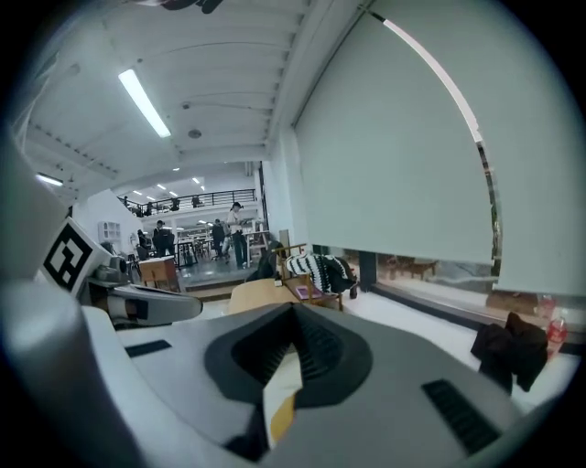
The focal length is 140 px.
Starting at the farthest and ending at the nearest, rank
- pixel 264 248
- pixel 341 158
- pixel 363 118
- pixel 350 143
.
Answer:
pixel 264 248, pixel 341 158, pixel 350 143, pixel 363 118

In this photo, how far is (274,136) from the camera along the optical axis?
7.063 feet

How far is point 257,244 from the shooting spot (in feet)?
9.560

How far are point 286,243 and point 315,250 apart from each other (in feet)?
1.680

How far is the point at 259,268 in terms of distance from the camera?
1694 mm

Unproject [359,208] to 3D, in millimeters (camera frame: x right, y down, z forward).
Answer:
(453, -187, 929)

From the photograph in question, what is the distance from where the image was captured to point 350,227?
3.453 ft

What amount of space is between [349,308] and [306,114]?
6.897 feet

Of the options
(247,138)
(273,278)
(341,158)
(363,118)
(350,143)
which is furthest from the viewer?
(247,138)

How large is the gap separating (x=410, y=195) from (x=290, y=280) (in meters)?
1.257

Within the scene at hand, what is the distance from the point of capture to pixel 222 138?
210.1 cm

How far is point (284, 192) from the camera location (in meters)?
1.999

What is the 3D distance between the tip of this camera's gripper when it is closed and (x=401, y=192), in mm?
800

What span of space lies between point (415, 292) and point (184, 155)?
3983 millimetres

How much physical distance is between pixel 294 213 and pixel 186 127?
231.5 cm

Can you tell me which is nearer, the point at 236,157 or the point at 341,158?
the point at 341,158

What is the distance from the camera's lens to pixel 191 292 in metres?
1.978

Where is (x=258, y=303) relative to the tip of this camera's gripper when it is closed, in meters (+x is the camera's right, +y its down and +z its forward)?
(-0.281, 0.477, 0.863)

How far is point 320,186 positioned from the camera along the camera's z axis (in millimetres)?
1386

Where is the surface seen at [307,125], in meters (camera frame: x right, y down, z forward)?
(0.134, -1.349, 1.431)

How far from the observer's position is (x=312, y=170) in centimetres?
149.7

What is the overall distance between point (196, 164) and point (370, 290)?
352.4 centimetres

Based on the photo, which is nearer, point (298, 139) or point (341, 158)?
point (341, 158)

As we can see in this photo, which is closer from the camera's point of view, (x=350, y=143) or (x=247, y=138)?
(x=350, y=143)

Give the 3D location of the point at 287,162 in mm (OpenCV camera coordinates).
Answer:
(-117, -1021, 1794)

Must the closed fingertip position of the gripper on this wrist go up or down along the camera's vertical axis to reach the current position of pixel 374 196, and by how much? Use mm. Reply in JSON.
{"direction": "up", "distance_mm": 300}

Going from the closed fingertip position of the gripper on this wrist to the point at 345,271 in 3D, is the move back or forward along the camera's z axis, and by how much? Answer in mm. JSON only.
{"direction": "forward", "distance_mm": 726}
